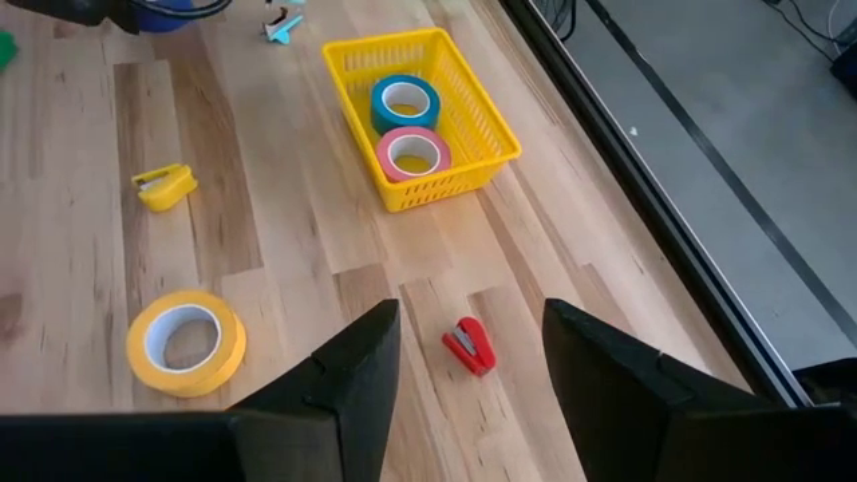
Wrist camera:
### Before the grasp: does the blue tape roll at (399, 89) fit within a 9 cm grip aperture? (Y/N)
Y.

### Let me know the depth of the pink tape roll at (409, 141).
Roughly 35.8 cm from the viewpoint.

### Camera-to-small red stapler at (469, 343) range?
That's 29.6 cm.

